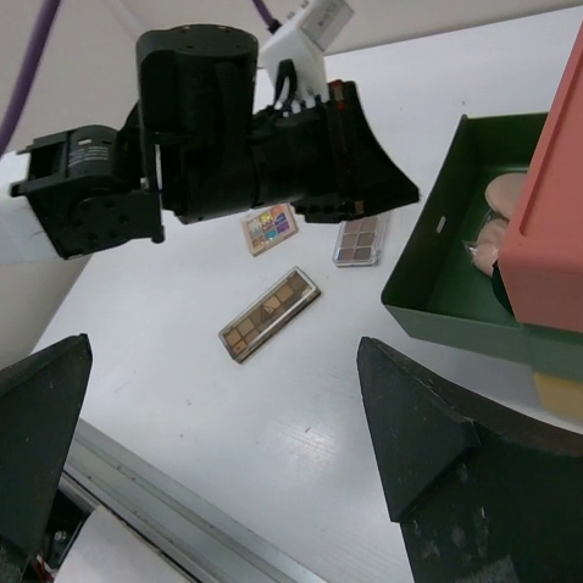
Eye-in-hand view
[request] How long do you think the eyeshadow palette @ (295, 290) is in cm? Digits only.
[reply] 12.8
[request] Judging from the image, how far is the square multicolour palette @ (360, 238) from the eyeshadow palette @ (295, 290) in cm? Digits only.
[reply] 9.7
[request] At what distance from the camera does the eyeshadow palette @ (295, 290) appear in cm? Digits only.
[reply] 56.7
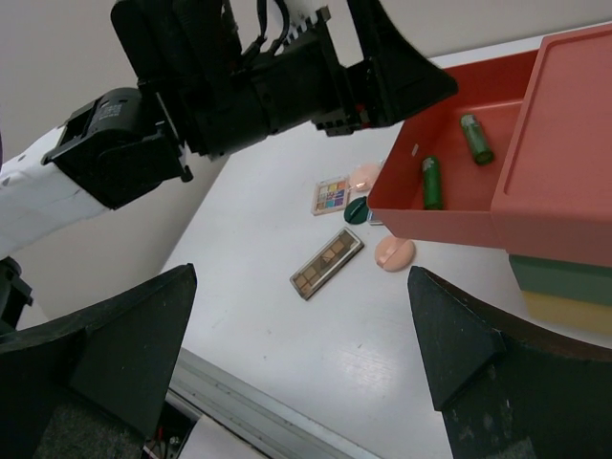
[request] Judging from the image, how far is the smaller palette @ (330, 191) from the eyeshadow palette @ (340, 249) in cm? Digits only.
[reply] 13.5
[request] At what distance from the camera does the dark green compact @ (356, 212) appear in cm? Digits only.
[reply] 62.8
